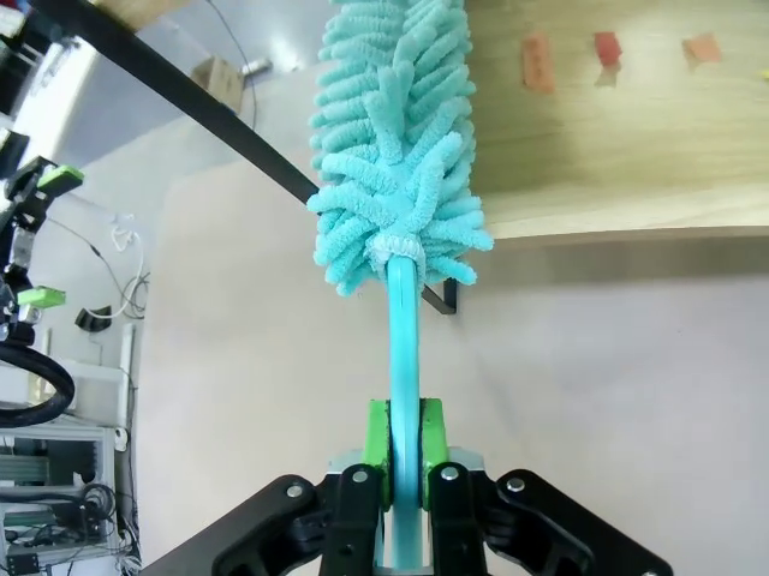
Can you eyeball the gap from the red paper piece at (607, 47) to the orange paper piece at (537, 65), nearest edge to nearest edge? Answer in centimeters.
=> around 2.8 centimetres
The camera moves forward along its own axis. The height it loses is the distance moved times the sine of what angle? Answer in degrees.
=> around 65 degrees
